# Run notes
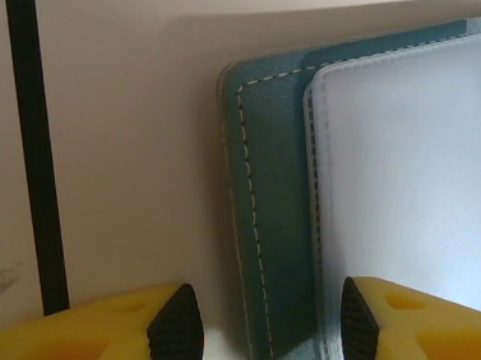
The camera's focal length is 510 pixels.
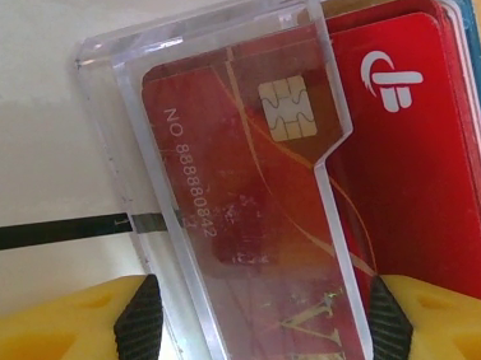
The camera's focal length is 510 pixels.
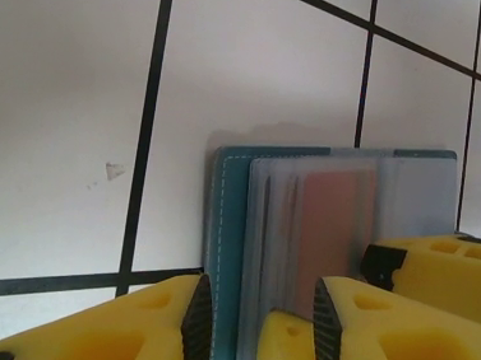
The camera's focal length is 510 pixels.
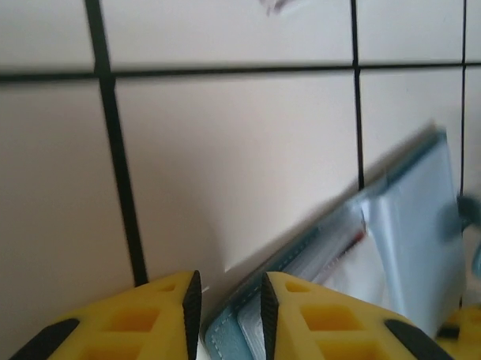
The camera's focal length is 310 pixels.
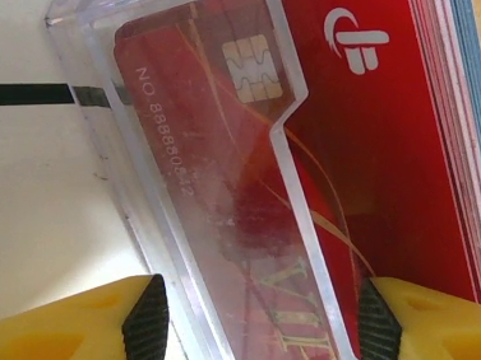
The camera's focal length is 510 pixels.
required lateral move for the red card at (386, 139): right
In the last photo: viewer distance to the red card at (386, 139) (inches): 3.0
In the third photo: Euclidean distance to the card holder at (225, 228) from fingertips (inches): 2.6
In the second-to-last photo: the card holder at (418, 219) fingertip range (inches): 4.5
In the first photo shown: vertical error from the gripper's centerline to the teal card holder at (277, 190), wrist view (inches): up 0.8
